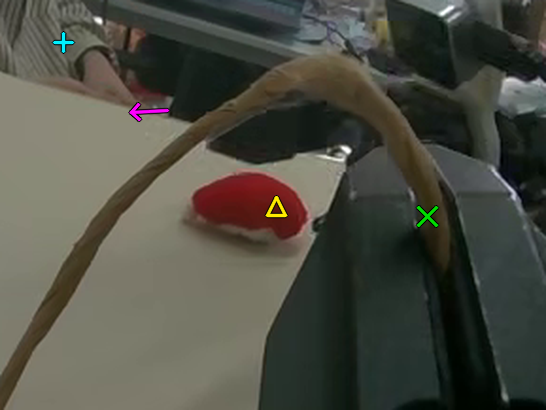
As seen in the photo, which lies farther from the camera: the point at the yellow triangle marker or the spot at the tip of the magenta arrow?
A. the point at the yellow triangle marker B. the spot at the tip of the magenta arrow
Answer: B. the spot at the tip of the magenta arrow
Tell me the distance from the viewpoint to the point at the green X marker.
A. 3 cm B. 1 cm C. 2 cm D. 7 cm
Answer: D. 7 cm
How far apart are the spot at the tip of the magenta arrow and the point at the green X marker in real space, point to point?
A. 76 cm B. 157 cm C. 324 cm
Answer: A. 76 cm
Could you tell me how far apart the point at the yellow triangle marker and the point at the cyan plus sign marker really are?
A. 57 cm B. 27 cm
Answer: A. 57 cm
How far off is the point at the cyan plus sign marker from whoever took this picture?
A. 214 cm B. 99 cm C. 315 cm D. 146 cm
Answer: B. 99 cm
